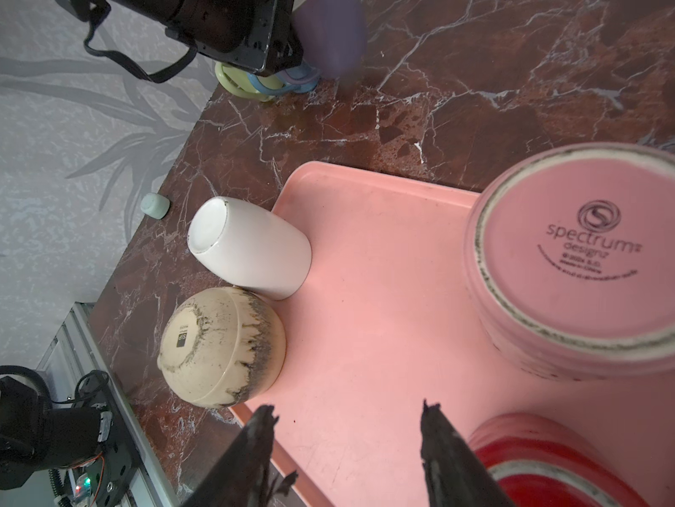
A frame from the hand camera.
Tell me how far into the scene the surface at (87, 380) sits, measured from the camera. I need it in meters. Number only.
0.453
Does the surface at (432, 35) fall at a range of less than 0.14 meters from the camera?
Nope
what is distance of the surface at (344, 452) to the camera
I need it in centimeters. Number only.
23.2
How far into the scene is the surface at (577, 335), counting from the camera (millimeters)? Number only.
93
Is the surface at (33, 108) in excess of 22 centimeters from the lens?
Yep
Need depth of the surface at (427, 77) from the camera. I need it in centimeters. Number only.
32.2
